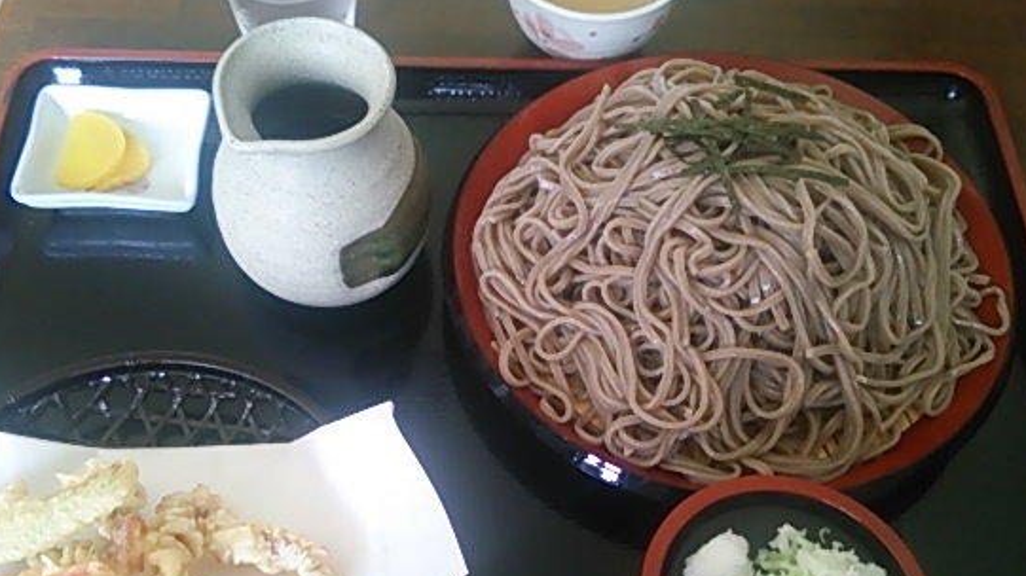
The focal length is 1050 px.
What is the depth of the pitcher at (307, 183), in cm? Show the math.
Opposite edges: (320, 18), (320, 308)
Real span ≈ 11.7 cm
Span in the image = 308 - 18 = 290 px
Depth = focal length × real span / span in the image = 1050 × 11.7 / 290 = 42.4 cm
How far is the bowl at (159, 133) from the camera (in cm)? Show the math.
Opposite edges: (23, 147), (200, 153)
Real span ≈ 8.2 cm
Span in the image = √((200 - 23)² + (153 - 147)²) = 177 px
Depth = focal length × real span / span in the image = 1050 × 8.2 / 177 = 48.6 cm
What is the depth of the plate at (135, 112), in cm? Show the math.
Opposite edges: (24, 145), (201, 152)
Real span ≈ 8.2 cm
Span in the image = √((201 - 24)² + (152 - 145)²) = 177 px
Depth = focal length × real span / span in the image = 1050 × 8.2 / 177 = 48.6 cm
